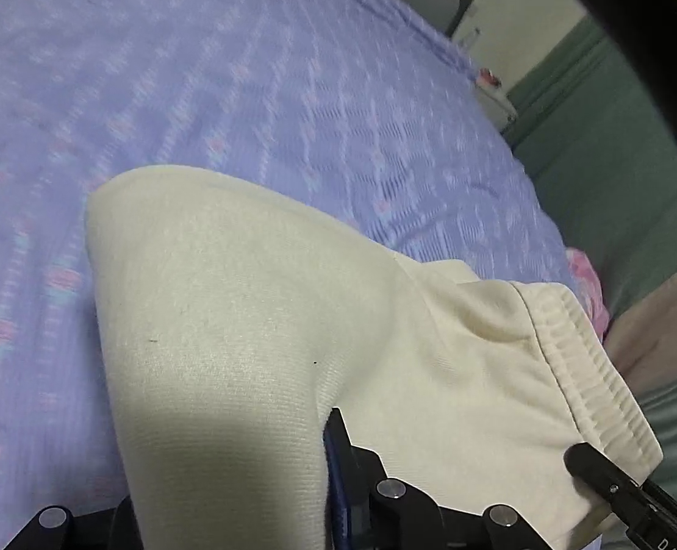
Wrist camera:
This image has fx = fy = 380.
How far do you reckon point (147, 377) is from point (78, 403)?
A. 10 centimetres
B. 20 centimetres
B
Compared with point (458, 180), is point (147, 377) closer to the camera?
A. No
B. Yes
B
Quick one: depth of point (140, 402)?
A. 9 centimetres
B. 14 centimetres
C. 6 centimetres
C
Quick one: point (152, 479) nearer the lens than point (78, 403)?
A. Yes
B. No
A
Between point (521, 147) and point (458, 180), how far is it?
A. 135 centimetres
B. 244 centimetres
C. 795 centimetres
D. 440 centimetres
A
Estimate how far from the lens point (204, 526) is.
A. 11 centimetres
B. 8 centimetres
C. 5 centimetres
C
